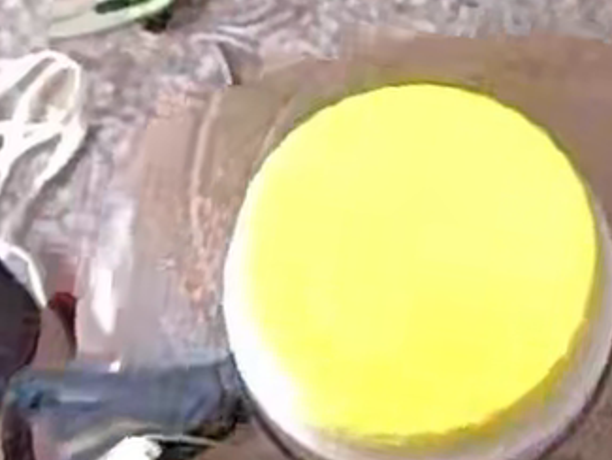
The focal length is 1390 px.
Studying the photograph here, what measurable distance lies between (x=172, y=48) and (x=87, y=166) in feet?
0.247

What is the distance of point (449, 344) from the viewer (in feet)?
0.699

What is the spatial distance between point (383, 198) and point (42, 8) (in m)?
0.533

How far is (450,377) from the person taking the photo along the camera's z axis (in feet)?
0.692

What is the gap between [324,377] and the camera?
21.4 centimetres

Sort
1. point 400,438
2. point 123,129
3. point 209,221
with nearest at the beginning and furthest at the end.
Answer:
1. point 400,438
2. point 209,221
3. point 123,129

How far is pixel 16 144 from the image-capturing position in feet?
2.261

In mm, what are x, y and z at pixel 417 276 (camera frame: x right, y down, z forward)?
(17, 7, 218)

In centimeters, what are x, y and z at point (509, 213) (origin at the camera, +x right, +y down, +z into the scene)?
(3.2, -0.3, 21.8)

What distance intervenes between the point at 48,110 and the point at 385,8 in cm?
17.5

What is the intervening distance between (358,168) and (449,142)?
0.049 ft

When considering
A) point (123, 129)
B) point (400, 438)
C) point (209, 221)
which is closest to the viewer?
point (400, 438)

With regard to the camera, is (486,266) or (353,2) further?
(353,2)

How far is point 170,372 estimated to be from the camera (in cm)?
27.4

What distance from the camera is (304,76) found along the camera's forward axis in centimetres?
31.3

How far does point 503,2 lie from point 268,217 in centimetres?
50.2

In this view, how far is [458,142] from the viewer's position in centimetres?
22.3

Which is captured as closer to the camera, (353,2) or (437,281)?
(437,281)

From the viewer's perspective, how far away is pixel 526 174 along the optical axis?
21.9cm

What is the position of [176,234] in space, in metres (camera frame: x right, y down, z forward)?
(-0.028, 0.001, 0.298)

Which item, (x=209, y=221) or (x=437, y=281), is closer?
(x=437, y=281)

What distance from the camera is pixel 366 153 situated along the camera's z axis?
0.224 m
